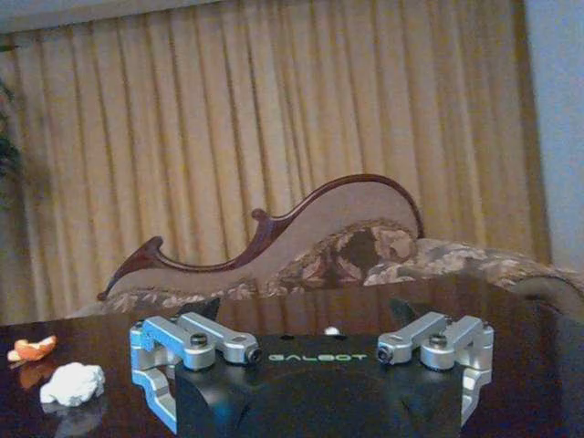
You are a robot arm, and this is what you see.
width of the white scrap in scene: 4.3 cm
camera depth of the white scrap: 33.6 cm
